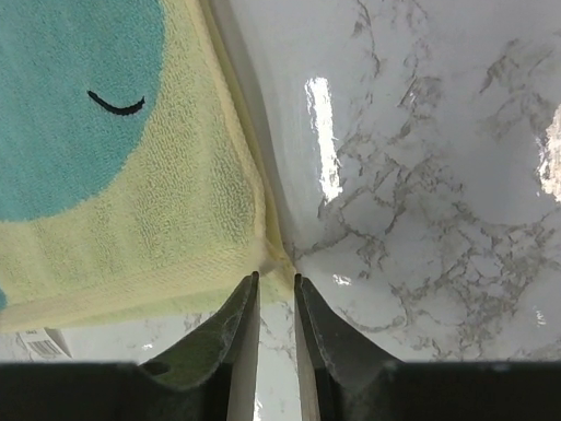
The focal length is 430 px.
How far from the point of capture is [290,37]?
0.14m

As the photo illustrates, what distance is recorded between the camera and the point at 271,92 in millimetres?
145

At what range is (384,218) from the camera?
14.2 centimetres

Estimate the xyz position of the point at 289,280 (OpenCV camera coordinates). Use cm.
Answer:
(0.3, 2.7, 16.4)

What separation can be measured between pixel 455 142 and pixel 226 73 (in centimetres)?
7.7

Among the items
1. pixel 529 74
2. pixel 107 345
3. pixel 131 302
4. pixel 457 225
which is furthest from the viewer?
pixel 107 345

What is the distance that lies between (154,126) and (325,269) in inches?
3.30

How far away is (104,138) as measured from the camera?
0.573ft

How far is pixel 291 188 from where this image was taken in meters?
0.15

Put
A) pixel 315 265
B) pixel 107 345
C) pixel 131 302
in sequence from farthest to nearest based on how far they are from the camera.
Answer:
pixel 107 345, pixel 131 302, pixel 315 265

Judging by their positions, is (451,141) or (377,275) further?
(377,275)

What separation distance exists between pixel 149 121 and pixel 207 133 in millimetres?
26

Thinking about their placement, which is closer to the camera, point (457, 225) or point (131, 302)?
point (457, 225)

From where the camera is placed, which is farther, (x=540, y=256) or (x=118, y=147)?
(x=118, y=147)

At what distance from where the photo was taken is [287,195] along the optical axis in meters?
0.15

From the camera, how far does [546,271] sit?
0.413ft

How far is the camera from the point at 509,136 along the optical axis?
11.9cm

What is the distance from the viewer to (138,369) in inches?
1.38

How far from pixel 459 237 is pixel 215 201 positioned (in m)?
0.09

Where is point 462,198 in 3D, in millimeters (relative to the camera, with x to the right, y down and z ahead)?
(55, -4, 130)

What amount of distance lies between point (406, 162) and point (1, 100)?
0.18m

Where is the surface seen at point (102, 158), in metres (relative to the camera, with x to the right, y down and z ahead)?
(-0.075, -0.022, 0.179)

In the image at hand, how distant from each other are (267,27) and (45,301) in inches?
7.60
